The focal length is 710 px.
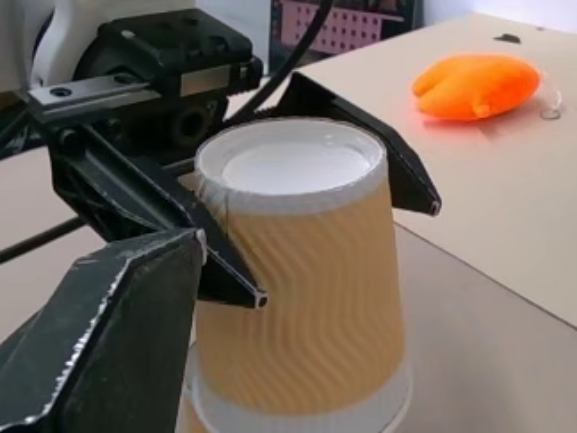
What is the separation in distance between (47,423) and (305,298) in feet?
0.45

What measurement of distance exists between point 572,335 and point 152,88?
255mm

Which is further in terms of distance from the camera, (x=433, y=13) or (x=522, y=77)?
(x=433, y=13)

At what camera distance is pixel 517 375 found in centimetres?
34.0

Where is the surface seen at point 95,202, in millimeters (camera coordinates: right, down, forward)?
(-54, -4, 206)

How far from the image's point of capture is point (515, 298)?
393mm

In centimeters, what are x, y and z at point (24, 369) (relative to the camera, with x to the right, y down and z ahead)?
(-2.3, 1.3, 6.5)

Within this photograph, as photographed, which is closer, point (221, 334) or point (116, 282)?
point (116, 282)

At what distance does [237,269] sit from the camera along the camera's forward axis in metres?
0.18

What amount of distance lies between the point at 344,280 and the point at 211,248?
0.04 meters

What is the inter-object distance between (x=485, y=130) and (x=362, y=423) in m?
0.41

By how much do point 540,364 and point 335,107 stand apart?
189 millimetres

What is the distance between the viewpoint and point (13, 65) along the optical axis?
0.28m

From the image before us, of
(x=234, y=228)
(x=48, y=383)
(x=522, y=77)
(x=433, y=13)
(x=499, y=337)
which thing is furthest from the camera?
(x=433, y=13)

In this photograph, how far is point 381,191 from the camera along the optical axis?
7.85 inches

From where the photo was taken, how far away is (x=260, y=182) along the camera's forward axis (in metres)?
0.19

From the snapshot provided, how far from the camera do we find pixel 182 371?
94mm

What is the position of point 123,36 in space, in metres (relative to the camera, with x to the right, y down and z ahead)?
(-0.052, -0.057, 0.231)

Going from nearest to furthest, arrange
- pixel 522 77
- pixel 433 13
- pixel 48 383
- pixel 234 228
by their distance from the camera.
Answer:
pixel 48 383
pixel 234 228
pixel 522 77
pixel 433 13

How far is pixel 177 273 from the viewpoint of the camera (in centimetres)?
9.4

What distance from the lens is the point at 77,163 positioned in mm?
207
